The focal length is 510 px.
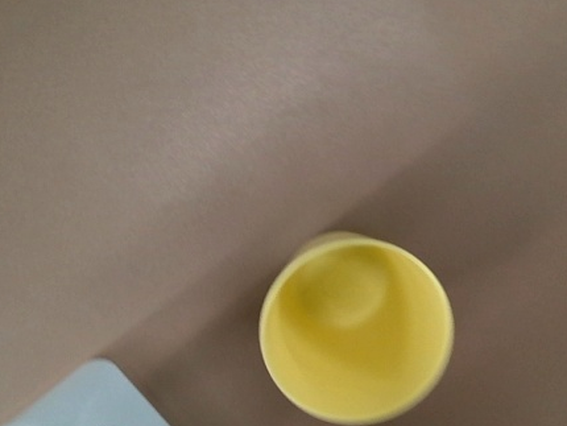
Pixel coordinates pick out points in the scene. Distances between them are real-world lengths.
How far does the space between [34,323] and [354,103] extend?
215 millimetres

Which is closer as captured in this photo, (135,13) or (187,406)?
(135,13)

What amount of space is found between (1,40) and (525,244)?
0.973ft

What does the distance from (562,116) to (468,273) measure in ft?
0.321

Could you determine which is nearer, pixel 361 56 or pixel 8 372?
pixel 361 56

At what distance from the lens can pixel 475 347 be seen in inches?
11.41

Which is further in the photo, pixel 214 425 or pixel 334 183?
pixel 214 425

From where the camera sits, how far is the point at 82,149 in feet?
0.909

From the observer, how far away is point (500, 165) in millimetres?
274

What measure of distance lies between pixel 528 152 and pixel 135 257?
8.75 inches

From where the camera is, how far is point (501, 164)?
27.4cm

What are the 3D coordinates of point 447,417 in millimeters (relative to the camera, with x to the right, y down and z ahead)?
(100, 124, 297)

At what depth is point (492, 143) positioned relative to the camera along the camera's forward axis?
0.272m

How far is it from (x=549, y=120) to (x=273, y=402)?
222 mm

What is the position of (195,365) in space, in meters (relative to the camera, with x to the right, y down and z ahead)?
(-0.051, 0.089, 0.294)

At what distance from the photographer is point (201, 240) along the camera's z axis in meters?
0.283

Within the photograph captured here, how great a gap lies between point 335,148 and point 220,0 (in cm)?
9.3

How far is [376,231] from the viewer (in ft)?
0.922

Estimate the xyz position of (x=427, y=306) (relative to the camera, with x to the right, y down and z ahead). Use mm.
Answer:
(68, 44, 236)

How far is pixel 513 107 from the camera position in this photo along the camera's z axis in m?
0.269

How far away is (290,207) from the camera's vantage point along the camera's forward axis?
0.279 m
